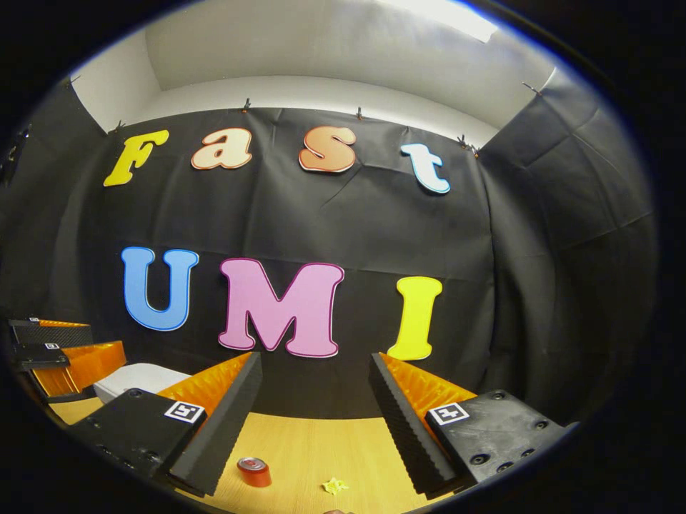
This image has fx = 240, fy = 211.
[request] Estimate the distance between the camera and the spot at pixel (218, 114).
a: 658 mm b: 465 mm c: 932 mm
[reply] a: 658 mm
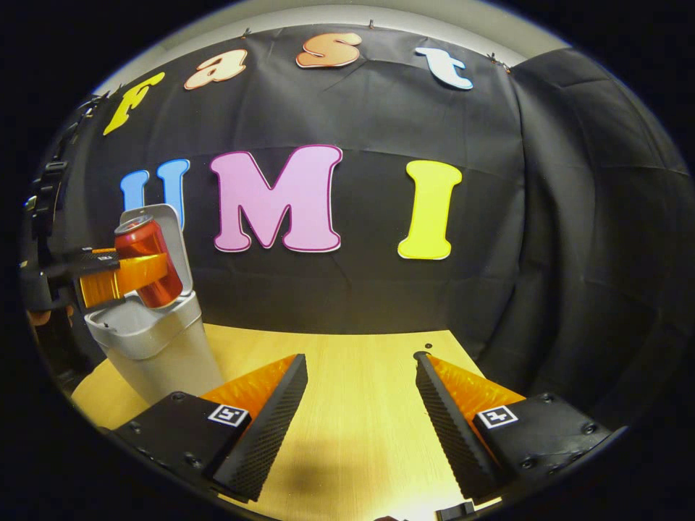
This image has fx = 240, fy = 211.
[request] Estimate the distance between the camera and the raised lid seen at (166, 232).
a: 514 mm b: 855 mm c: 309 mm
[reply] c: 309 mm
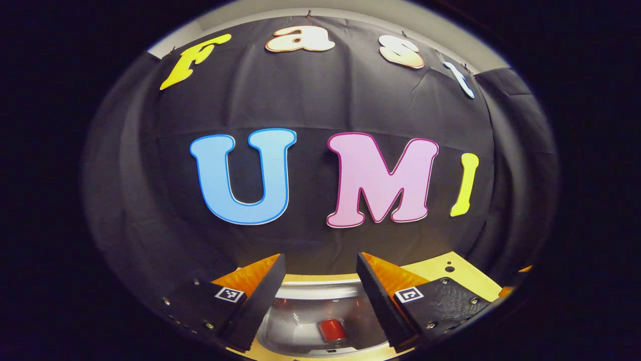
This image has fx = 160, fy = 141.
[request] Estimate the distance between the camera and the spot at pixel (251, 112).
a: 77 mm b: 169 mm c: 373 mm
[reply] c: 373 mm
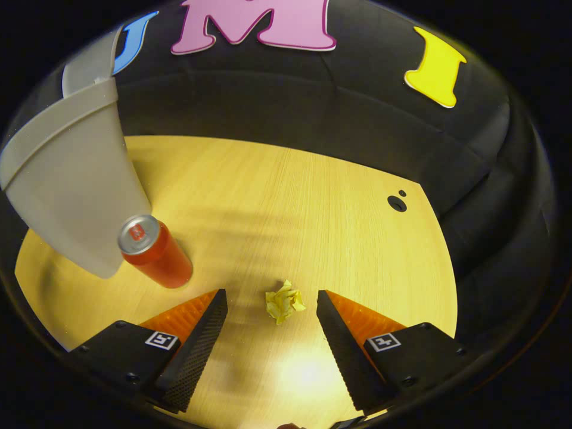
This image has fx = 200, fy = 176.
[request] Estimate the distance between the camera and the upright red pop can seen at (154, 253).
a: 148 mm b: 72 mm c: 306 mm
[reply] a: 148 mm
